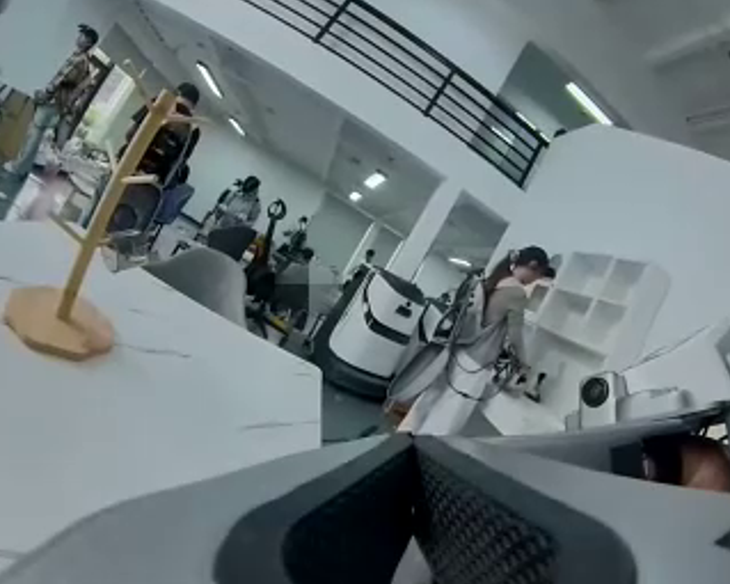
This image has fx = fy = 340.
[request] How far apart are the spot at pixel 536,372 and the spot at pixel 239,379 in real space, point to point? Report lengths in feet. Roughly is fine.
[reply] 8
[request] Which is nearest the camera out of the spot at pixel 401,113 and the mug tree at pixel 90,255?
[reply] mug tree at pixel 90,255
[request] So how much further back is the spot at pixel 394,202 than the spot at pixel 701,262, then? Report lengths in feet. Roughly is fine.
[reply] 11
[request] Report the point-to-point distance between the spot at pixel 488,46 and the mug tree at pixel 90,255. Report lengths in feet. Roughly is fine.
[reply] 15
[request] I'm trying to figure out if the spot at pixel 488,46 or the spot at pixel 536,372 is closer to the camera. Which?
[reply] spot at pixel 536,372
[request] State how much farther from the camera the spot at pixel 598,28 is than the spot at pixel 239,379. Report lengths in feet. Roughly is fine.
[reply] 8
